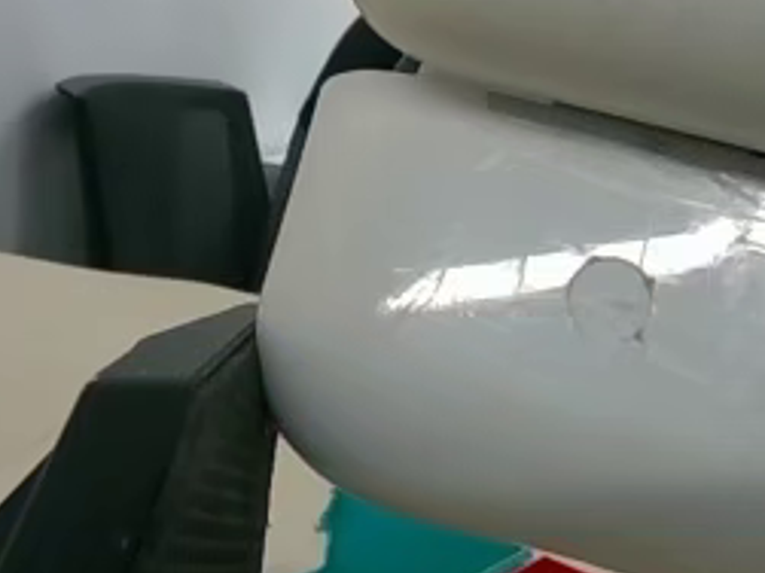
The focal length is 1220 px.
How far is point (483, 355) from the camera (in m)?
0.087
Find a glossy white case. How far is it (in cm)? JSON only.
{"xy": [623, 345], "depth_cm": 8.7}
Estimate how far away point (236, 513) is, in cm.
8.2
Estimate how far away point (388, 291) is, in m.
0.089
